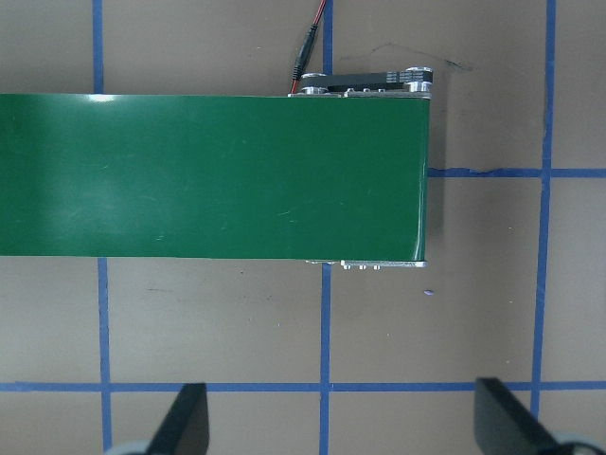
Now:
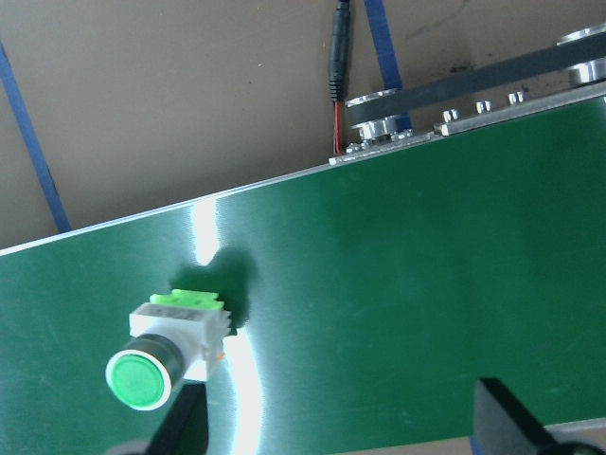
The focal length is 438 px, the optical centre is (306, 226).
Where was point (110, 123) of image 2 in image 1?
[155, 52]
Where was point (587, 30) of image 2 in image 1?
[415, 68]
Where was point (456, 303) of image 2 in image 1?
[333, 185]
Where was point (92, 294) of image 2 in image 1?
[128, 134]
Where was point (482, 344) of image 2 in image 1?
[341, 210]
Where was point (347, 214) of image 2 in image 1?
[289, 124]
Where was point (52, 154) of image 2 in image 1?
[109, 60]
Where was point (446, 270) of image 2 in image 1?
[332, 166]
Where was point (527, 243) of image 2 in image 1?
[373, 161]
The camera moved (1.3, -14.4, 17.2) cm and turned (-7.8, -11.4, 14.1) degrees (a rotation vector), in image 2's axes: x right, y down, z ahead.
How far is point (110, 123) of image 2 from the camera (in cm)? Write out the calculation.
In image 1: (155, 52)
Lens distortion: small
Corrected for the turn = (155, 52) rotated by (7.8, 11.4, -14.1) degrees = (196, 24)
Disparity in y = 24 - 123 = -99 px
Pixels from centre = 24 - 226 = -202 px
Depth = (focal length * move down - pixels from centre * move ahead) / disparity = (438 * (-14.4) - (-202) * 17.2) / (-99) = (-6307.2 - (-3474.4)) / (-99) = -2832.8 / (-99) = 28.6 cm
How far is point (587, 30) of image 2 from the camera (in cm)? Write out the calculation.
In image 1: (415, 68)
Lens distortion: small
Corrected for the turn = (415, 68) rotated by (7.8, 11.4, -14.1) degrees = (467, -53)
Disparity in x = 467 - 587 = -120 px
Pixels from centre = 467 - 306 = 161 px
Depth = (focal length * move right - pixels from centre * move ahead) / disparity = (438 * 1.3 - 161 * 17.2) / (-120) = (569.4 - 2769.2) / (-120) = -2199.8 / (-120) = 18.3 cm
